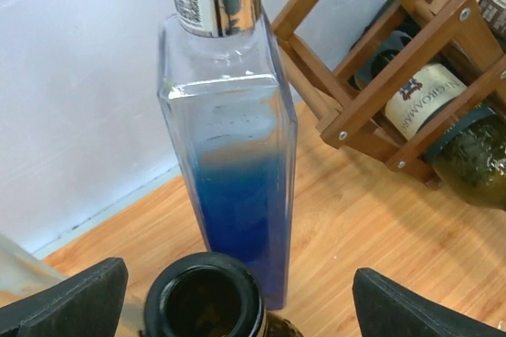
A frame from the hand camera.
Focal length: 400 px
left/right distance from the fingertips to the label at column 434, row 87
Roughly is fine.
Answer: right by 18 cm
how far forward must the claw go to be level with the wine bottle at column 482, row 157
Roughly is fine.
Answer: 19 cm
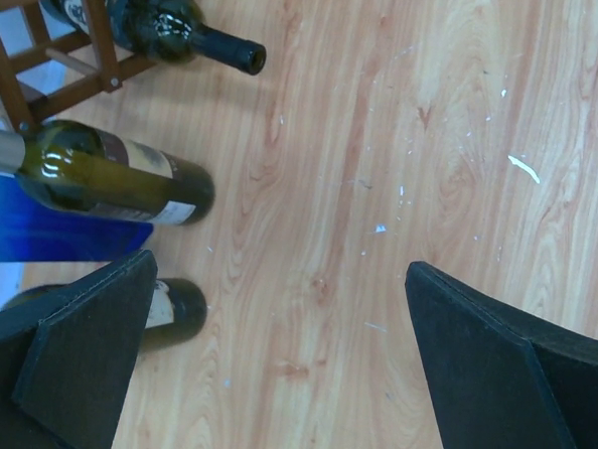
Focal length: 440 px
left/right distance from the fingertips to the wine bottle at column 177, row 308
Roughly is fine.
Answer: left by 11 cm
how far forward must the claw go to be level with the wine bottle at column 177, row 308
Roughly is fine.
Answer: 12 cm
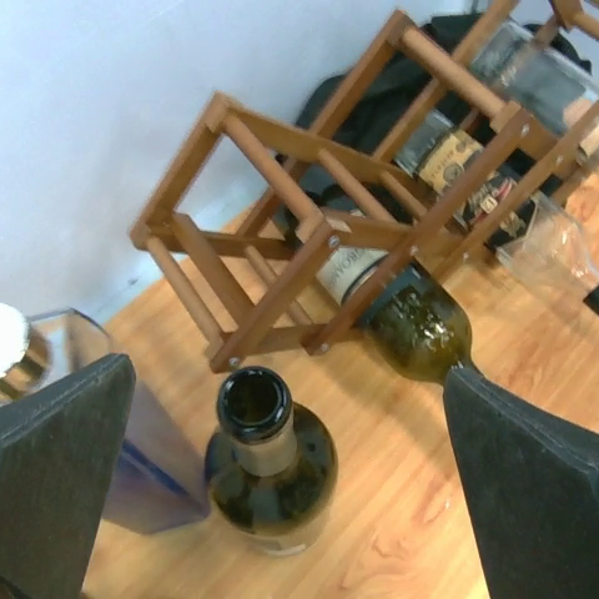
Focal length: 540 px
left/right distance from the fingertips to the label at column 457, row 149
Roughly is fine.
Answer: right by 15 cm
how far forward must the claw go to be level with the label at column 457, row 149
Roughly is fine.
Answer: 35 cm
